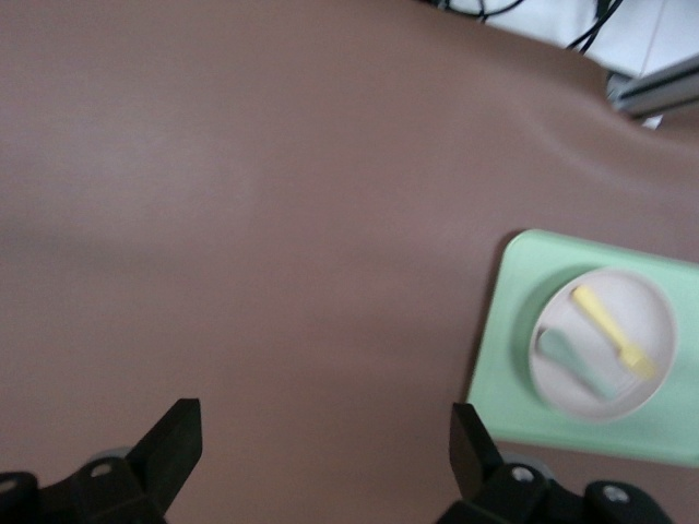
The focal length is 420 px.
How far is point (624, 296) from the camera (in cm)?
53.5
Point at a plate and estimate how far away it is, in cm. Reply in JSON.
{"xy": [631, 299], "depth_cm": 53.6}
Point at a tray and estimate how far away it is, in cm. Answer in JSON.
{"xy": [542, 259], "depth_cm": 52.2}
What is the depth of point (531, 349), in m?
0.52
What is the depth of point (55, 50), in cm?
43.7
